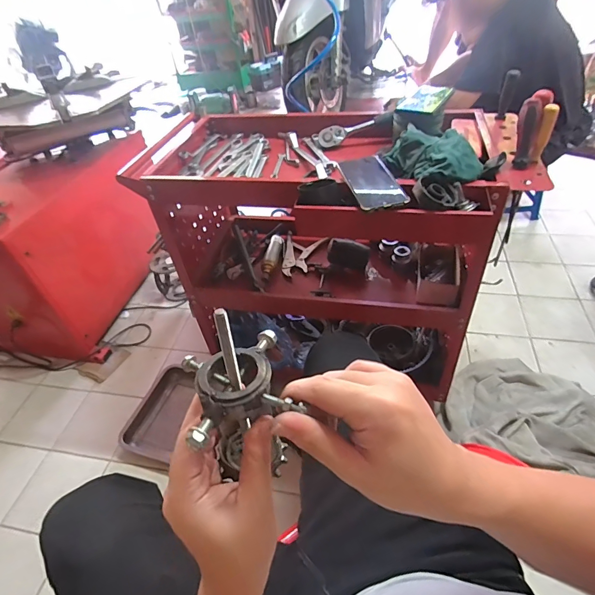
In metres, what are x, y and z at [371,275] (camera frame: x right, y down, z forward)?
(0.190, -0.058, 0.981)

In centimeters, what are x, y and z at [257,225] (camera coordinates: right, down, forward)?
(-12.0, -21.7, 114.8)

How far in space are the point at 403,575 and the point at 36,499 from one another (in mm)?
1043

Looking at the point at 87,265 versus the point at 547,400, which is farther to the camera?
the point at 87,265

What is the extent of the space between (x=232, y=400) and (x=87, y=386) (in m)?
1.202

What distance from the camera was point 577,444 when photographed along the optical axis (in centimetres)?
92.3

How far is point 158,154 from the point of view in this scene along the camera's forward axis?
81.0 centimetres

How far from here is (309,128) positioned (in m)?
0.944

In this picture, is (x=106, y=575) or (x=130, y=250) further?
(x=130, y=250)

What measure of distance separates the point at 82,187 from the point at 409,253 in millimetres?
1148

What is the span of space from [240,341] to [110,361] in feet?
1.633

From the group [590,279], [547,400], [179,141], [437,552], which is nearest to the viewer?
[437,552]

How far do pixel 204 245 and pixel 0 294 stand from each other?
696 mm

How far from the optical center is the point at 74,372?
128.1cm

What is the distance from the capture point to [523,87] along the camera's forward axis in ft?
3.668

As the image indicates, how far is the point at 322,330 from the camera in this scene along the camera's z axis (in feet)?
3.900

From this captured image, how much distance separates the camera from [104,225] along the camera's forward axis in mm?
1431

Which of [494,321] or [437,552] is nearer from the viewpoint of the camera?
[437,552]

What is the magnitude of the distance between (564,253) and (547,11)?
2.585 feet

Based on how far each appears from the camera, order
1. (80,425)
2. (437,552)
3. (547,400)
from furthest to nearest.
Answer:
(80,425)
(547,400)
(437,552)

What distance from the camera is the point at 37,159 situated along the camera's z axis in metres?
1.280

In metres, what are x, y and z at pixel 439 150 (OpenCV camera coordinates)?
(0.229, -0.236, 0.614)

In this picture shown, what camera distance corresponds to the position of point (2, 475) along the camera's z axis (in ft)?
3.408
